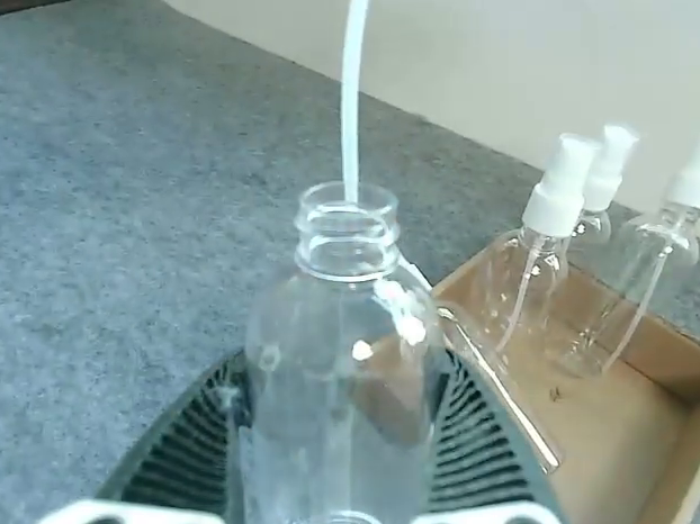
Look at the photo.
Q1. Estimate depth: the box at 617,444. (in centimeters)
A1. 27.3 cm

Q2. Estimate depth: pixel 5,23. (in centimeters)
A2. 56.9 cm

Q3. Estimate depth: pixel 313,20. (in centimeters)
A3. 54.5 cm

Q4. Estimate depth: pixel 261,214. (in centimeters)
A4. 38.1 cm

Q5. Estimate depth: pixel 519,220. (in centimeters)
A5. 41.1 cm

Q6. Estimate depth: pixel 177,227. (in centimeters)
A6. 36.1 cm

